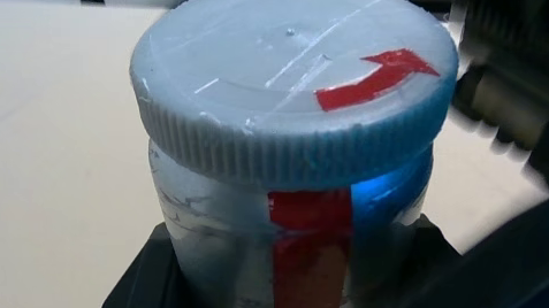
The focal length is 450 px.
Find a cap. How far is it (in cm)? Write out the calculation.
Pixel: (298, 84)
Endpoints: (134, 85), (454, 85)
Span in the image = 454 − 134 = 320 px
Real span ≈ 4.8 cm
Depth = focal length × real span / span in the image = 450 × 4.8 / 320 = 6.8 cm
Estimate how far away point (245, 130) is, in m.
0.061
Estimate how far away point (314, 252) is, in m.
0.072
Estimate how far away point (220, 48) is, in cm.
7.2
